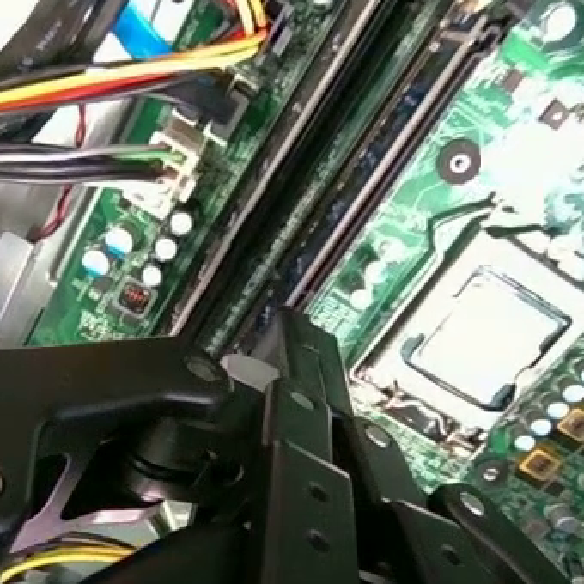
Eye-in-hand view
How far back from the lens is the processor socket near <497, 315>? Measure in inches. 7.9
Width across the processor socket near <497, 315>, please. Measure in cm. 6.4
